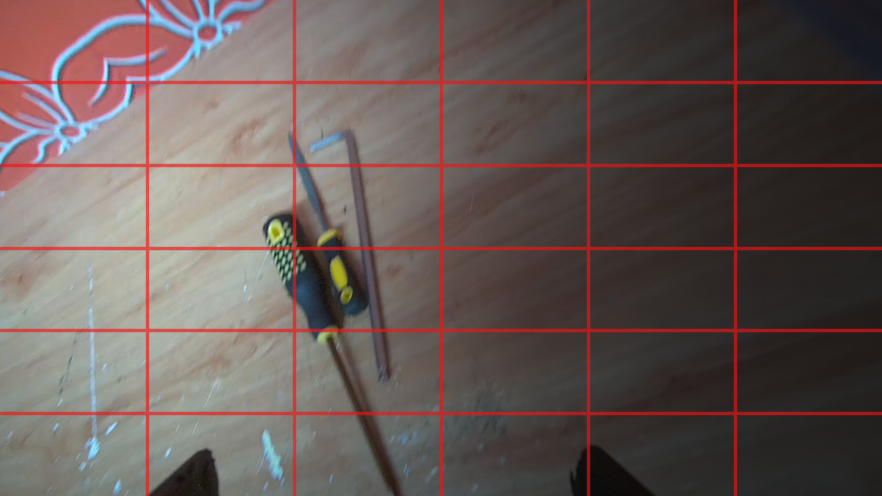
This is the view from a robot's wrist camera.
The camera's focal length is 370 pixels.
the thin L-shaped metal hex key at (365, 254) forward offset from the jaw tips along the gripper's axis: 0.168 m
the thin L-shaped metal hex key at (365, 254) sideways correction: Left by 0.020 m
